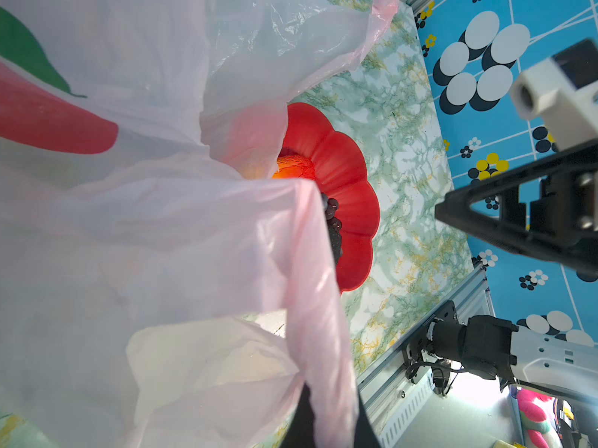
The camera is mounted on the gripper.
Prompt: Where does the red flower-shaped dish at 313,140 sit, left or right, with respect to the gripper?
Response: left

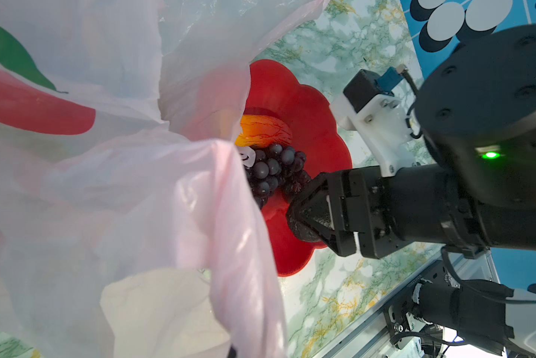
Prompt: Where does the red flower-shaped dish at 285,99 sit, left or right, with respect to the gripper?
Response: right

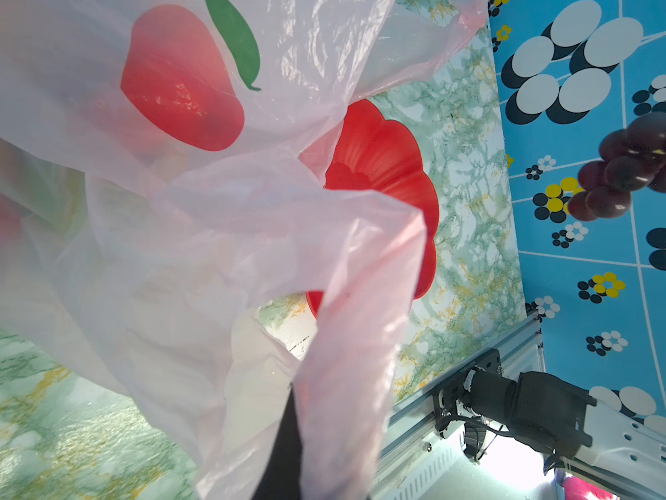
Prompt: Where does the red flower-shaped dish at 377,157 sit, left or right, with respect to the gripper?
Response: right

